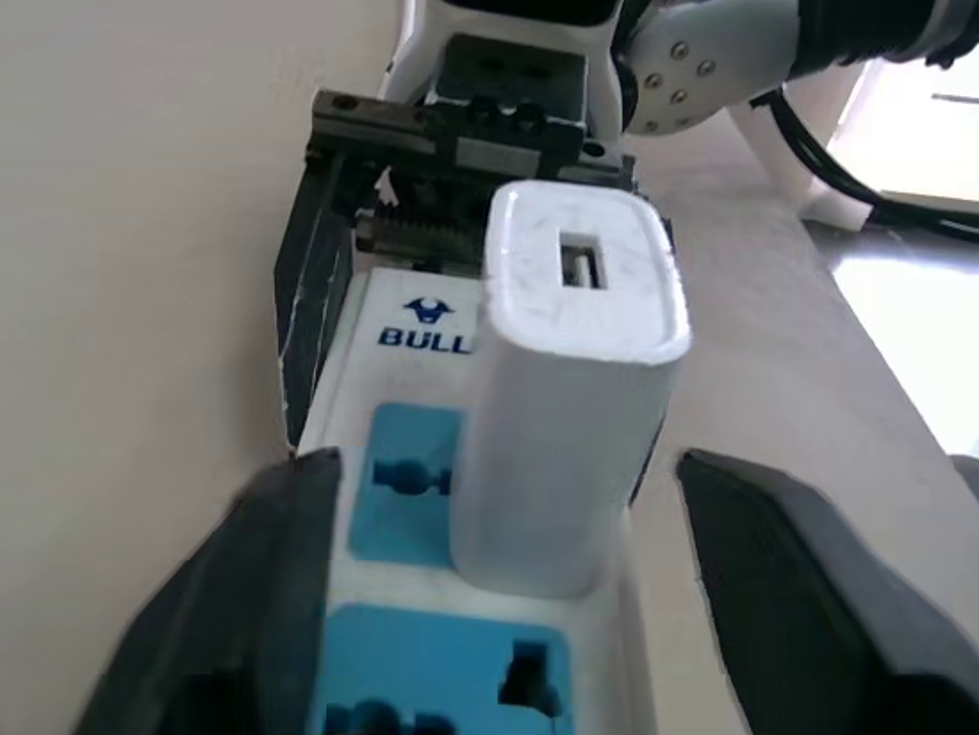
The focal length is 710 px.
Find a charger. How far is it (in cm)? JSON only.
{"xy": [585, 327], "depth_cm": 7.8}
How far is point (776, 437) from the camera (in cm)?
18.1
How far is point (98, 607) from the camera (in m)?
0.13
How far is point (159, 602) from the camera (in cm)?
7.1
